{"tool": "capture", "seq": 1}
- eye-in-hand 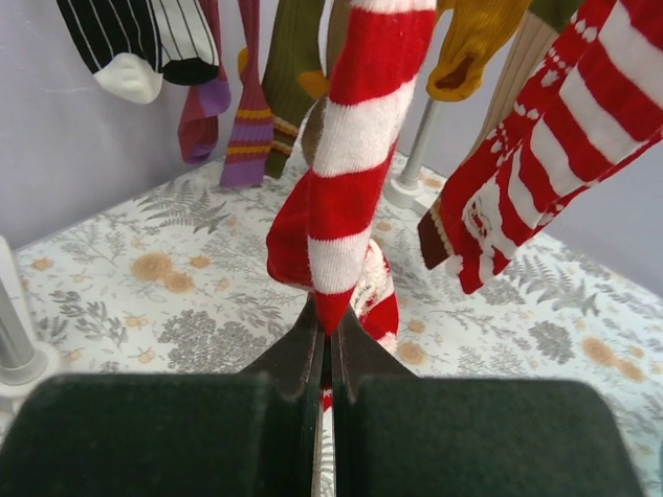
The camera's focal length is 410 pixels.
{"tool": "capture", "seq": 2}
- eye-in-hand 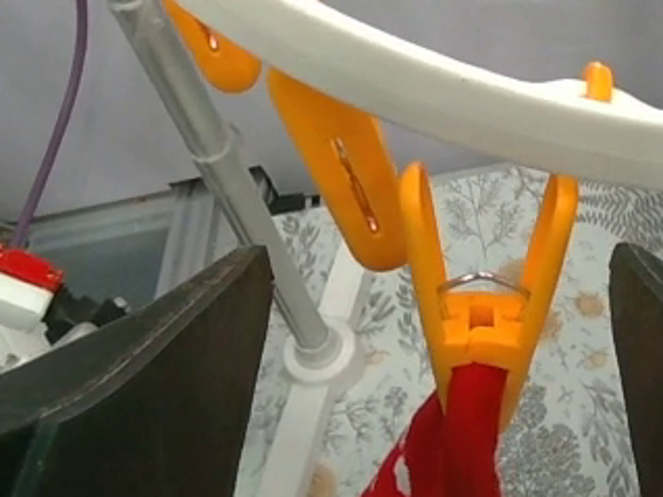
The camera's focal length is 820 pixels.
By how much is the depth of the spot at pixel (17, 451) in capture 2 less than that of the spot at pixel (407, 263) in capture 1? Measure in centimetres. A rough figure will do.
50 cm
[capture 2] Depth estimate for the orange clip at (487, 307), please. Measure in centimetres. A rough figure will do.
14 cm
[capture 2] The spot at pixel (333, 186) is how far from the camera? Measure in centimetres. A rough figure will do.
14 cm
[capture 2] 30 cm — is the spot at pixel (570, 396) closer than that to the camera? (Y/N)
N
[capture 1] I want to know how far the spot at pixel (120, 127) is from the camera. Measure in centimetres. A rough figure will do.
53 cm
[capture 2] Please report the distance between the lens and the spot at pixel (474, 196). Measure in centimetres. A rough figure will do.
70 cm
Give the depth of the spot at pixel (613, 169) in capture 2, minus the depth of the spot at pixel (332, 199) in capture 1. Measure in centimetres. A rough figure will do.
2 cm
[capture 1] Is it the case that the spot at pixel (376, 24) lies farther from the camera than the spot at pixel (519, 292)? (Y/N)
N
